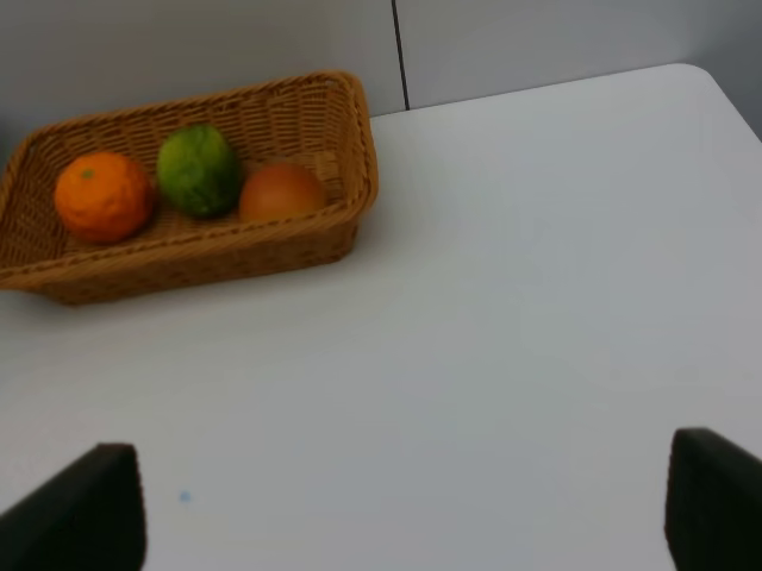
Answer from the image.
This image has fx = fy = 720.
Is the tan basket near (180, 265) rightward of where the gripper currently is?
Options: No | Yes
No
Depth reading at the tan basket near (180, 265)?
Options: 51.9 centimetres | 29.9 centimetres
51.9 centimetres
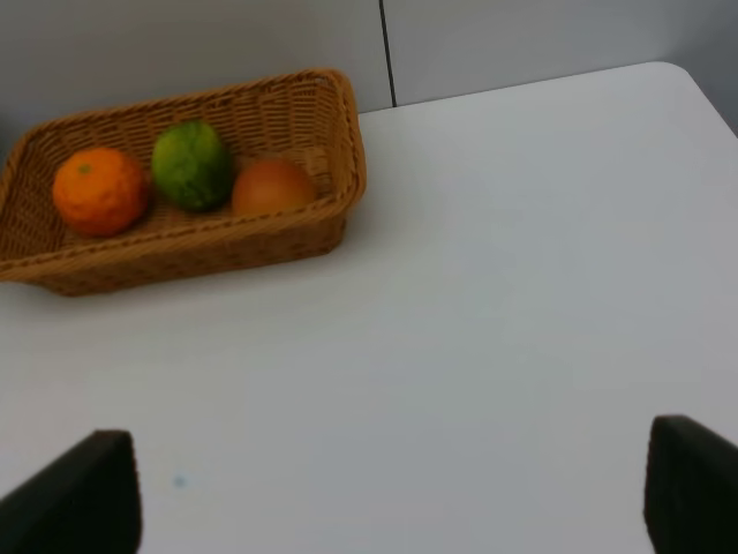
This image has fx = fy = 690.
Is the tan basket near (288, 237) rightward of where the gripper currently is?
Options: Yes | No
No
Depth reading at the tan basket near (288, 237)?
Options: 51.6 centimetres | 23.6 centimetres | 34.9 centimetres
51.6 centimetres
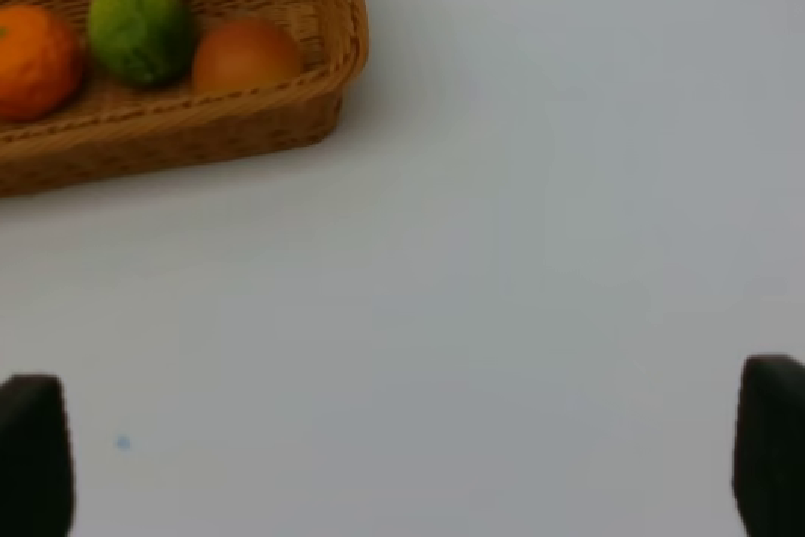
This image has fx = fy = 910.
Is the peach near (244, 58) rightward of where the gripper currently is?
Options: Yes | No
No
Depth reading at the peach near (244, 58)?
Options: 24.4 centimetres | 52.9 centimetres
52.9 centimetres
